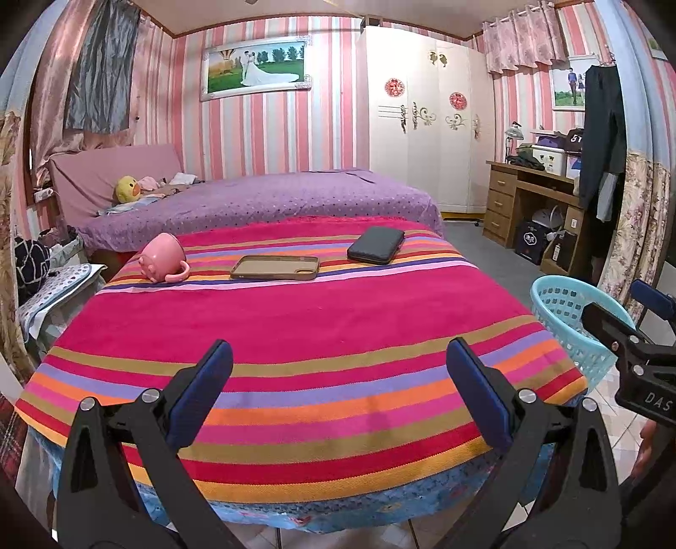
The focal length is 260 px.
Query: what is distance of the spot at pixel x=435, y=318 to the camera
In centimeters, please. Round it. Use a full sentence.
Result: The camera is separated from the spot at pixel x=435, y=318 by 30 centimeters.
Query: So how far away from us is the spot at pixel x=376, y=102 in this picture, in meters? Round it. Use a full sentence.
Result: The distance from the camera to the spot at pixel x=376, y=102 is 2.15 meters.
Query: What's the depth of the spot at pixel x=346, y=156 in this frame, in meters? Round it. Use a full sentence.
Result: The estimated depth of the spot at pixel x=346, y=156 from the camera is 2.92 meters.
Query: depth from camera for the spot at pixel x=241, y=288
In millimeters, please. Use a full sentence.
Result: The estimated depth of the spot at pixel x=241, y=288 from the camera is 379 millimeters.
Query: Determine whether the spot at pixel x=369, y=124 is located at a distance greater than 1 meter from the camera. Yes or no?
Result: Yes.
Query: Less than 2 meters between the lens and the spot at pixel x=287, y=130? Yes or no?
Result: No.
